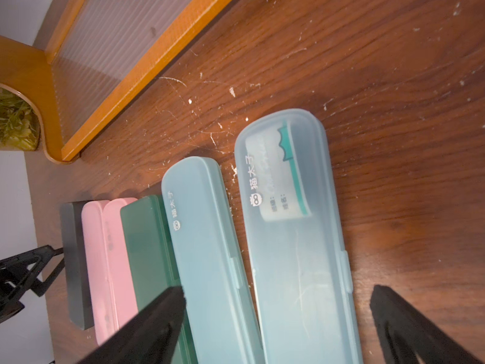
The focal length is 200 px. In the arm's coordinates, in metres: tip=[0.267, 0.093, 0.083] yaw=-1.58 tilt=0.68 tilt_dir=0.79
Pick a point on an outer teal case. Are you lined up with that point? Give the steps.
Outer teal case: at (297, 236)
Where the gripper would land, going straight down: (309, 259)
Gap right in the picture: about -0.009 m
Gap up in the picture: about 0.014 m
Picture right, in the arm's axes = (cos(yaw), sin(yaw)) = (cos(-1.58), sin(-1.58)) = (-0.009, -1.000)
Picture up, in the arm's axes = (-sin(yaw), cos(yaw)) = (1.000, -0.009)
Move = gap right * picture right + gap up * picture up = -0.009 * (-0.009, -1.000) + 0.014 * (1.000, -0.009) = (0.014, 0.009) m
New position = tip + move = (0.267, 0.093) + (0.014, 0.009) = (0.281, 0.102) m
Length of the move = sqrt(0.014^2 + 0.009^2) = 0.017 m
Lined up (within 0.02 m)? 0.017 < 0.02, so yes
